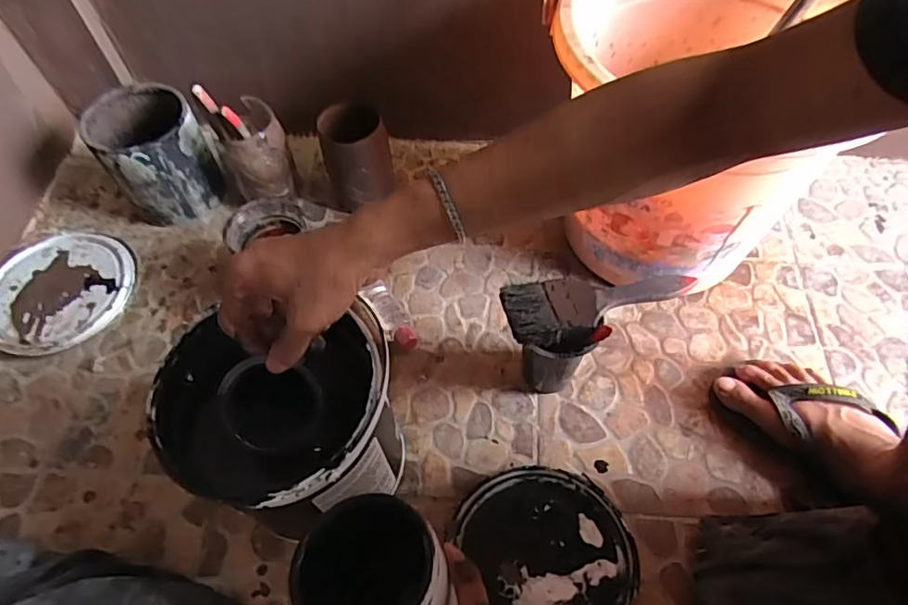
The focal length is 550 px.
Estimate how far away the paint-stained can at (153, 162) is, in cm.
73.4
